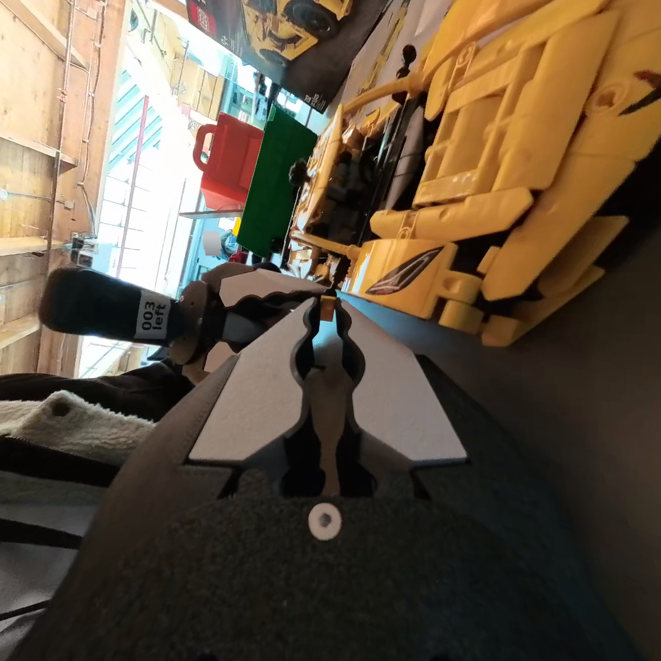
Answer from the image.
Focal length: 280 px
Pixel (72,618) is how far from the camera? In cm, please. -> 4 centimeters.
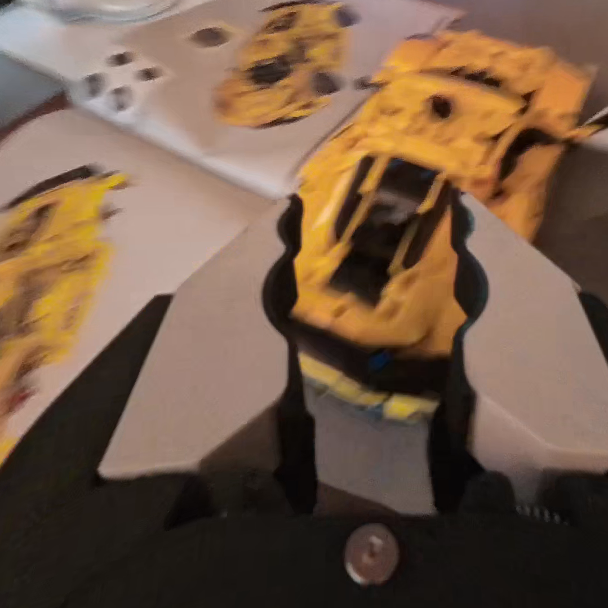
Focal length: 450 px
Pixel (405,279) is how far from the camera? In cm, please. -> 18 centimeters.
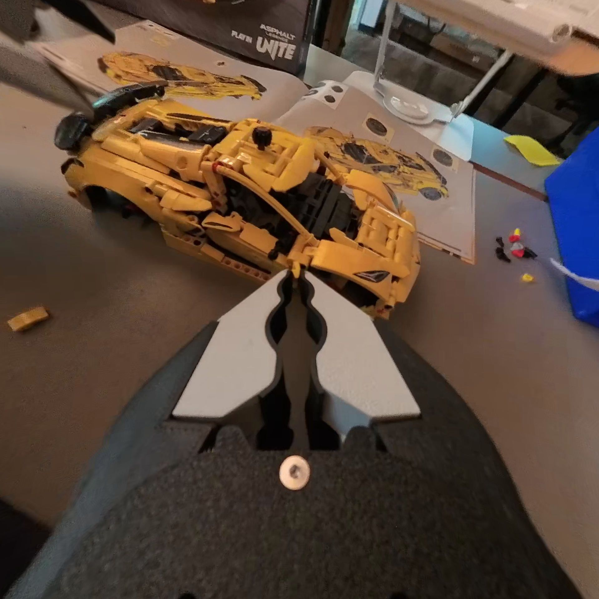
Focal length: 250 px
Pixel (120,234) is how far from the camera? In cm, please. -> 20 centimeters.
